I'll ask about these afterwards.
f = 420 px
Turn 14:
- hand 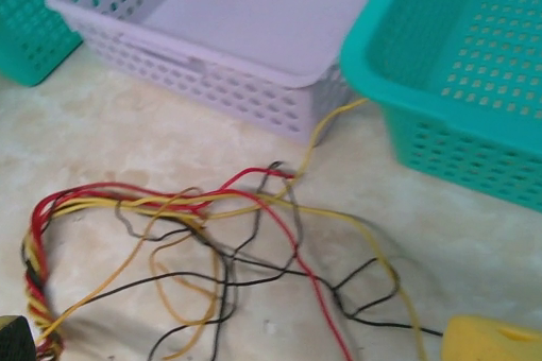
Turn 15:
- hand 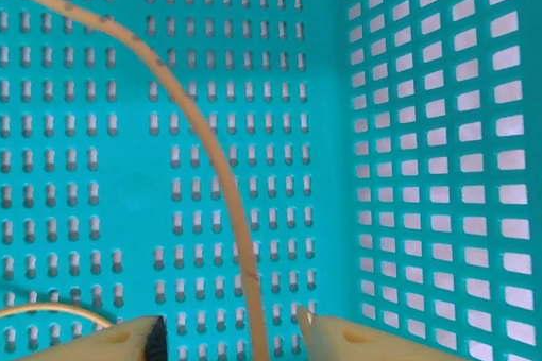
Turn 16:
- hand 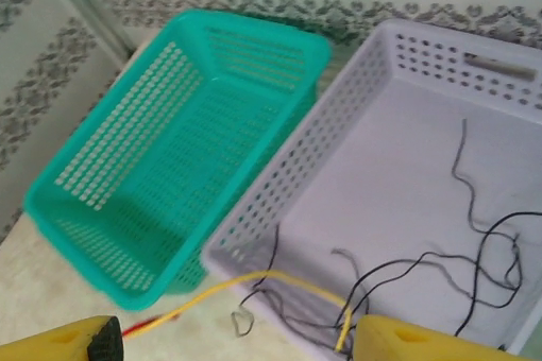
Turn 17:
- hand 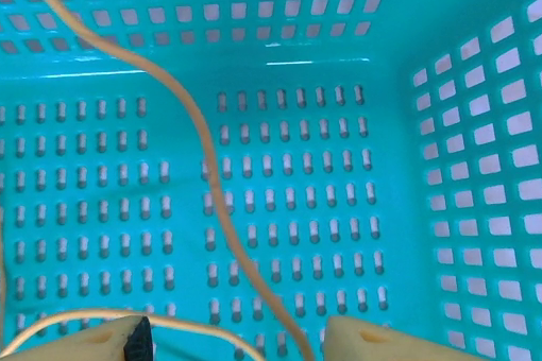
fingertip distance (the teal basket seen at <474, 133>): 11.4 cm
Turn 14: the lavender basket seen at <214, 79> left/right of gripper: left
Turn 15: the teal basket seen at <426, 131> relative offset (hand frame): right: 7.3 cm; up: 1.9 cm; forward: 8.1 cm
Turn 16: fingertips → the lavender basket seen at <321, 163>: 41.5 cm
